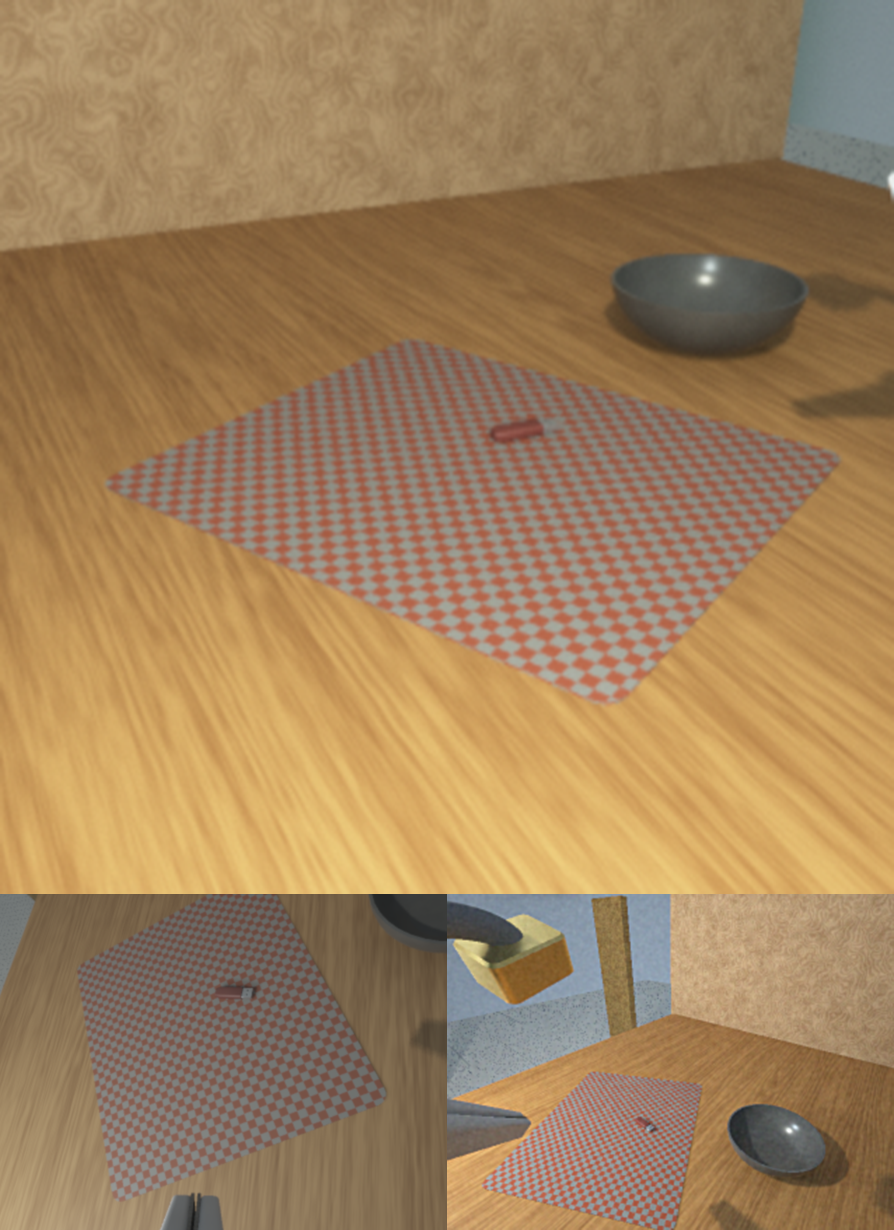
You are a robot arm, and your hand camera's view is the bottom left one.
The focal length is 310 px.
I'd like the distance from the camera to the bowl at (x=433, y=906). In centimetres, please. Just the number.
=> 33.2
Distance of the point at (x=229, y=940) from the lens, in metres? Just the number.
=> 0.406
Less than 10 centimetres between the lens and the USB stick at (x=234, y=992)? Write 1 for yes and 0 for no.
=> 0
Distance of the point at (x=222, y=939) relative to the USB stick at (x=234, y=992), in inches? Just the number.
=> 3.5
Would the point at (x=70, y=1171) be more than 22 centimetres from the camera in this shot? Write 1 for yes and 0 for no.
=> 1
